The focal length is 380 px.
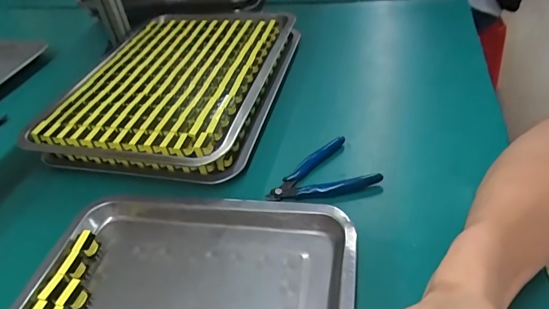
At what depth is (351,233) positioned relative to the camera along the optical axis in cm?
33.2

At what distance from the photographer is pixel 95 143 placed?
1.476 ft

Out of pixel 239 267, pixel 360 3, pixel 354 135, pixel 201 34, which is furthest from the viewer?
pixel 354 135

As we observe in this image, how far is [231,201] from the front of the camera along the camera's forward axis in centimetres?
38.8

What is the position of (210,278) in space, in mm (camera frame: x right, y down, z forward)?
(-59, 114, 349)

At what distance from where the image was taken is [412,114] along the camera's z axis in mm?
917

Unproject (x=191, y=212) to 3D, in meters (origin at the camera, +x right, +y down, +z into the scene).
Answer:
(-0.087, 0.060, 0.396)

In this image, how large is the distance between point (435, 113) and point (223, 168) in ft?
2.142

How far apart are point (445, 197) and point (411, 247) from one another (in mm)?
167

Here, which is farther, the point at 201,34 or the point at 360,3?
the point at 360,3

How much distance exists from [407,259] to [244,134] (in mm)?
748

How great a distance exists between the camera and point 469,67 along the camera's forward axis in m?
0.851

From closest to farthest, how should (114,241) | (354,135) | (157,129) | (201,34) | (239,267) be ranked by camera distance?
(239,267) < (114,241) < (157,129) < (201,34) < (354,135)

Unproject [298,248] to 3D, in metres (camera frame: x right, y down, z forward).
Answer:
(0.022, 0.089, 0.357)

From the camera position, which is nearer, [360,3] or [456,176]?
[360,3]

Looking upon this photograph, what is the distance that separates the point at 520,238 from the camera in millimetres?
261

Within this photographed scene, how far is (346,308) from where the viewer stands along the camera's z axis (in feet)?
0.956

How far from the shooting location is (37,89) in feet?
2.448

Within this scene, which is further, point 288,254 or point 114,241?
point 114,241

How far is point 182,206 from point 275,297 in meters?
0.140

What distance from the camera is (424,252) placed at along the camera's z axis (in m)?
1.093

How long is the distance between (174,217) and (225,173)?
7.3 cm

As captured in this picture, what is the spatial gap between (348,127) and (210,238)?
59.7cm
